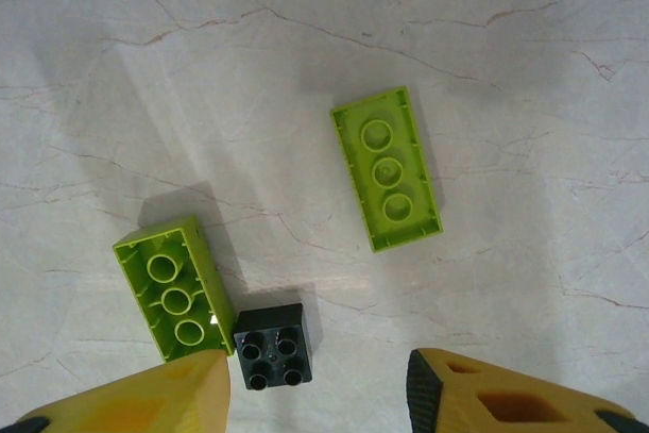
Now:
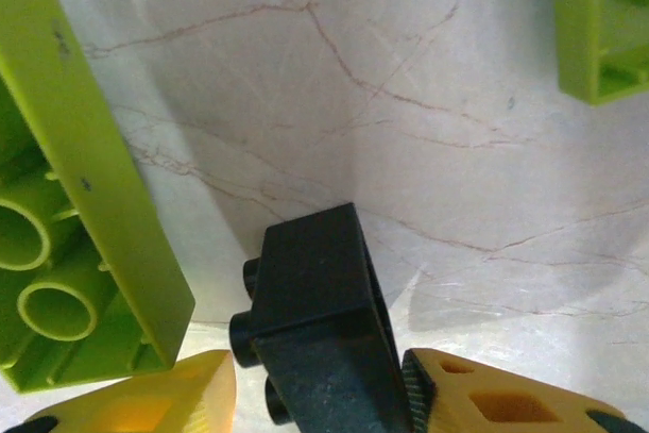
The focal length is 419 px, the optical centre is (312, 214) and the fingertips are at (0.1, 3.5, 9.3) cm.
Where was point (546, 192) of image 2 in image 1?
[379, 283]
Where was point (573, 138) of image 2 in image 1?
[385, 261]
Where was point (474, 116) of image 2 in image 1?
[344, 252]
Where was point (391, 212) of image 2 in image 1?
[315, 291]
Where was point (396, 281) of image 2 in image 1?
[320, 324]
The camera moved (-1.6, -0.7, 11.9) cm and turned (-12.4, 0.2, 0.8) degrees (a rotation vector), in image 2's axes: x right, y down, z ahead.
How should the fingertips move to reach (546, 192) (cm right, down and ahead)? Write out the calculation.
Same point in image 1: (379, 283)
Lens distortion: small
Corrected for the turn = (379, 283) rotated by (12.4, -0.2, -0.8) degrees = (377, 191)
Parallax in x = 377 - 546 = -169 px
Pixels from centre = 377 - 312 = 65 px
Depth = (focal length * move right - pixels from centre * move ahead) / parallax = (419 * (-1.6) - 65 * 11.9) / (-169) = (-670.4 - 773.5) / (-169) = -1443.9 / (-169) = 8.5 cm
Right of the camera = (x - centre x) * depth / focal length = (546 - 312) * 8.5 / 419 = 4.7 cm
Down from the camera = (y - centre y) * depth / focal length = (192 - 214) * 8.5 / 419 = -0.4 cm
Offset = (right, down, depth) - fingertips = (4.7, -0.4, 8.5) - (0.1, 3.5, 9.3) = (4.6, -3.9, -0.8) cm
Between the fingers? no
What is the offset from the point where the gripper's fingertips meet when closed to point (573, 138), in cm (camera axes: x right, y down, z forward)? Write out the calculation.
Same point in image 1: (385, 261)
Lens distortion: small
Corrected for the turn = (385, 261) rotated by (12.4, -0.2, -0.8) degrees = (383, 169)
Parallax in x = 383 - 573 = -190 px
Pixels from centre = 383 - 312 = 71 px
Depth = (focal length * move right - pixels from centre * move ahead) / parallax = (419 * (-1.6) - 71 * 11.9) / (-190) = (-670.4 - 844.9) / (-190) = -1515.3 / (-190) = 8.0 cm
Right of the camera = (x - centre x) * depth / focal length = (573 - 312) * 8.0 / 419 = 5.0 cm
Down from the camera = (y - centre y) * depth / focal length = (138 - 214) * 8.0 / 419 = -1.5 cm
Offset = (right, down, depth) - fingertips = (5.0, -1.5, 8.0) - (0.1, 3.5, 9.3) = (4.9, -5.0, -1.3) cm
Between the fingers? no
